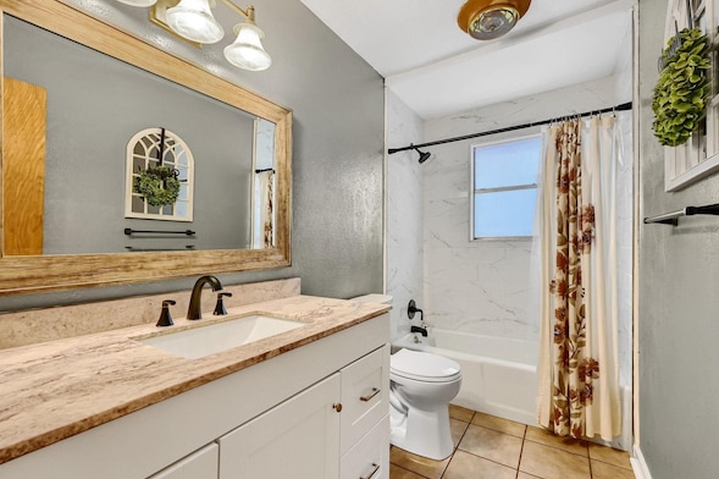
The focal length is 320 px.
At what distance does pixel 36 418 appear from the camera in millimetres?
476

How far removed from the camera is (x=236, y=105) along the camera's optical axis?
4.63 feet

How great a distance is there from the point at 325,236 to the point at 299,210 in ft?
0.80

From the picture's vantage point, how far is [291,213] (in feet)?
5.44

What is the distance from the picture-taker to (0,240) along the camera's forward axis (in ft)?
2.64

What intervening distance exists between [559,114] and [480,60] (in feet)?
3.05

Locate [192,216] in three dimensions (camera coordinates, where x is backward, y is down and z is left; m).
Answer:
(-1.24, -0.09, 0.65)

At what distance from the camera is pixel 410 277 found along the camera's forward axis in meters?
2.93

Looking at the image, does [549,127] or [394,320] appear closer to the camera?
[549,127]

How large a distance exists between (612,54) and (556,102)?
0.51 meters

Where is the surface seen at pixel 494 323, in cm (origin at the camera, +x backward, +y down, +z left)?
(-285, 73, -118)

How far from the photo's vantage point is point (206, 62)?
1314mm

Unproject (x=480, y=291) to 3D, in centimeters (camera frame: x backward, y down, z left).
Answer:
(-292, 47, -108)

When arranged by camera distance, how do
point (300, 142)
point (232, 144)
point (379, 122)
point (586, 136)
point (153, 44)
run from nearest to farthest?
point (153, 44), point (232, 144), point (300, 142), point (586, 136), point (379, 122)

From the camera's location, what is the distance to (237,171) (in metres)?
1.43

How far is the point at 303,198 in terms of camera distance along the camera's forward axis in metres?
1.75

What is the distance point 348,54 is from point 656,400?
7.99ft

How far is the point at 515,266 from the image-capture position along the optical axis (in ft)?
9.14

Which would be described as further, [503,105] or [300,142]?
[503,105]

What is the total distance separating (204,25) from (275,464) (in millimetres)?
1431

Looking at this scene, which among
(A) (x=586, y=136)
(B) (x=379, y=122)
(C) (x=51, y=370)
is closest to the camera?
(C) (x=51, y=370)

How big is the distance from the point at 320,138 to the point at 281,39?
1.68 ft

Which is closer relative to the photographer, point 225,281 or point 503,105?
point 225,281
